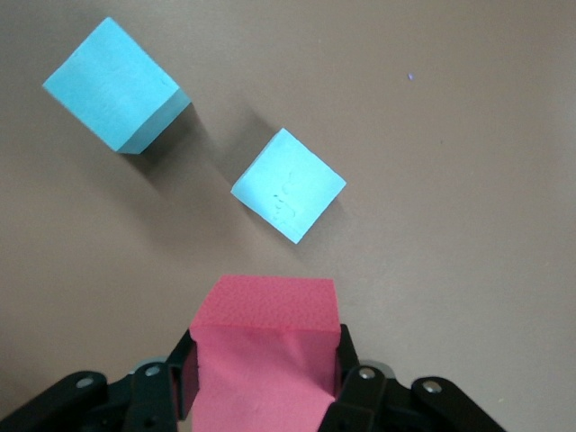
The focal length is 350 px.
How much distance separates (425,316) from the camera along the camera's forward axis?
13.84 inches

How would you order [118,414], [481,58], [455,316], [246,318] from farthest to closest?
[455,316], [481,58], [246,318], [118,414]

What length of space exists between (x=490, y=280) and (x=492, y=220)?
0.207 feet

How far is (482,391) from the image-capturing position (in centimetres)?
37.9

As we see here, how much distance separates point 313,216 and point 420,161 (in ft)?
0.436

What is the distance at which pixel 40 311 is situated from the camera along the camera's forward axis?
0.974 feet

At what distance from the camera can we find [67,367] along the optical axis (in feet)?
1.014

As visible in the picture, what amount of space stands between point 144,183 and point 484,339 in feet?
1.219

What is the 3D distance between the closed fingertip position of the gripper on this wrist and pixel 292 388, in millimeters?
31

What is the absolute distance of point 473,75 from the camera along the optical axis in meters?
0.314

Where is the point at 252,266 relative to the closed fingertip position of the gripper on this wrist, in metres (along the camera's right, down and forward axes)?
(-0.024, -0.020, 0.153)

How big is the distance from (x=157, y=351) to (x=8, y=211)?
0.170 meters

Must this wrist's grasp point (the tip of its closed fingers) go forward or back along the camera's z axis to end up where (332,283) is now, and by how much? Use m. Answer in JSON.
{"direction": "forward", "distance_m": 0.020}

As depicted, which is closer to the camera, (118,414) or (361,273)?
(118,414)

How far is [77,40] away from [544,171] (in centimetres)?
43.0

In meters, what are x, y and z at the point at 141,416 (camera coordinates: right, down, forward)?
(-0.037, 0.049, 0.085)

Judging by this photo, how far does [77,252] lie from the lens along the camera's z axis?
29.3 cm

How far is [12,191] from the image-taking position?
10.92 inches

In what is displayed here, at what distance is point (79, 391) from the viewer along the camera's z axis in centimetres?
10.1

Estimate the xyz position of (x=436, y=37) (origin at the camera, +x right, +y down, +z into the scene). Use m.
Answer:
(0.128, -0.160, 0.303)

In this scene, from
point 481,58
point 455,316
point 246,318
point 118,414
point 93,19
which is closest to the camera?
point 118,414

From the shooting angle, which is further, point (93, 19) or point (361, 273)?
point (361, 273)

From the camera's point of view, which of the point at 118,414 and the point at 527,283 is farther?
the point at 527,283

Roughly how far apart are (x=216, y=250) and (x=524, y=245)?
30.7 centimetres

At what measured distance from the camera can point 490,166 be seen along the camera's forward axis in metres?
0.332

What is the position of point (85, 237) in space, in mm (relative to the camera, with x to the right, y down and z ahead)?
(-172, 15, 291)

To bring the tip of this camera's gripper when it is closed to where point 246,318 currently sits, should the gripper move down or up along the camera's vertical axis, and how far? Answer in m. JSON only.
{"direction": "up", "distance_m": 0.023}
